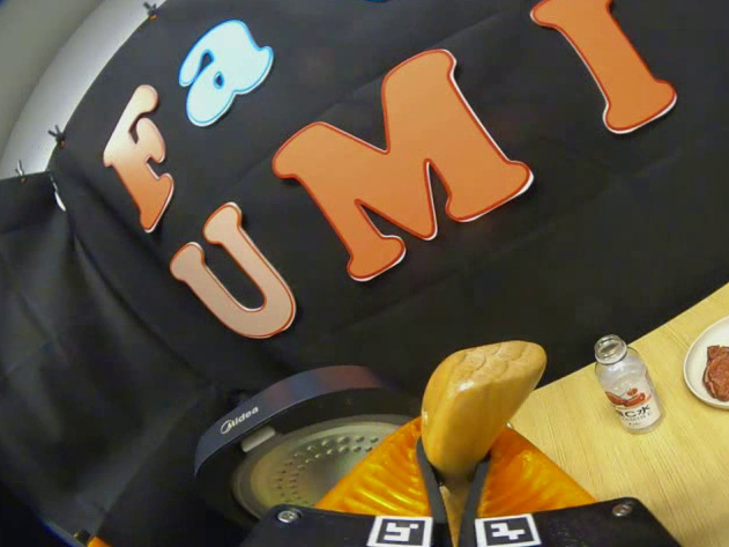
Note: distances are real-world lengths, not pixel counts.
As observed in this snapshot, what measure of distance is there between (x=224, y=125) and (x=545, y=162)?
0.58 m

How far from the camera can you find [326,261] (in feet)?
2.19

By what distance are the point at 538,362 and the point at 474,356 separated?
1.9 centimetres

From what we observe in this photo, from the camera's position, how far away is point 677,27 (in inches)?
12.42

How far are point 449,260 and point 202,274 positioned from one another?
54.9cm

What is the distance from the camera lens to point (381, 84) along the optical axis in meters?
0.52

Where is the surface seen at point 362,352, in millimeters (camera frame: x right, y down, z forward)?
(-9, 178, 729)

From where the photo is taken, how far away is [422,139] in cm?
53.1

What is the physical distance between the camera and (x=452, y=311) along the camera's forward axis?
636mm

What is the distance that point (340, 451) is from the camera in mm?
241

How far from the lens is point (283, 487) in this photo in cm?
22.7

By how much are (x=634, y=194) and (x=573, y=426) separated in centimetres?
44.9

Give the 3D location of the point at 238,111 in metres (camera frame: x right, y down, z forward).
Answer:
(-0.254, -0.329, 0.604)

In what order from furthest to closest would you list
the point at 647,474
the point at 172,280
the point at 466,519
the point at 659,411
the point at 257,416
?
the point at 172,280 > the point at 659,411 > the point at 647,474 > the point at 257,416 > the point at 466,519

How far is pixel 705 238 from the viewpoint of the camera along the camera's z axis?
448 millimetres

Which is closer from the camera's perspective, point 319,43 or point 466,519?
point 466,519

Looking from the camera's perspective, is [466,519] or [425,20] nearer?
[466,519]

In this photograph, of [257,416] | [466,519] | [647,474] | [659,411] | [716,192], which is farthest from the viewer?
[716,192]

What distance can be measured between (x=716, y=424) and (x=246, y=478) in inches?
20.51

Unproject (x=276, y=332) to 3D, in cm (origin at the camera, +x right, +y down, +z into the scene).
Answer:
(-19.8, 14.7, 79.3)

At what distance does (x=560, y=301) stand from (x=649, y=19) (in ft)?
2.02

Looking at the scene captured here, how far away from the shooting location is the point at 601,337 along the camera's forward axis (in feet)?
1.88
